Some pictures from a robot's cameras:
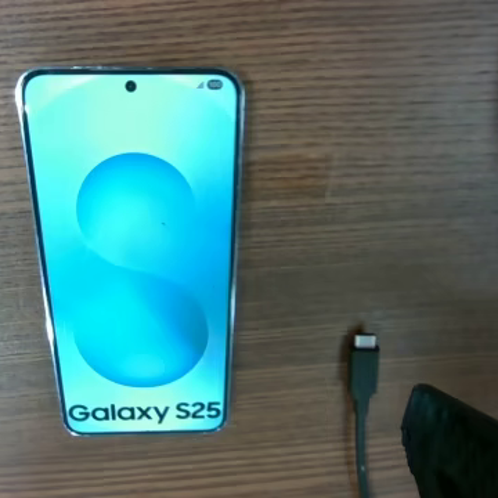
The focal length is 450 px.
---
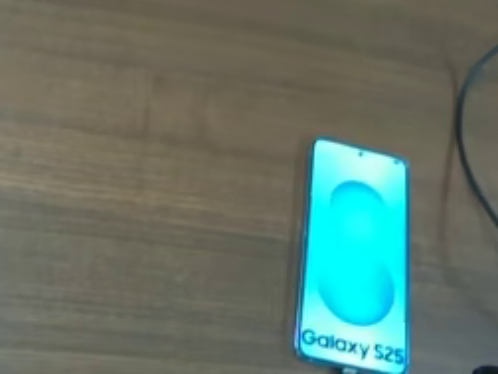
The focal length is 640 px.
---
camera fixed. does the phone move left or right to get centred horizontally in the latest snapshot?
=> left
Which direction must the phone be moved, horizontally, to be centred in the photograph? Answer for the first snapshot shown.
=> right
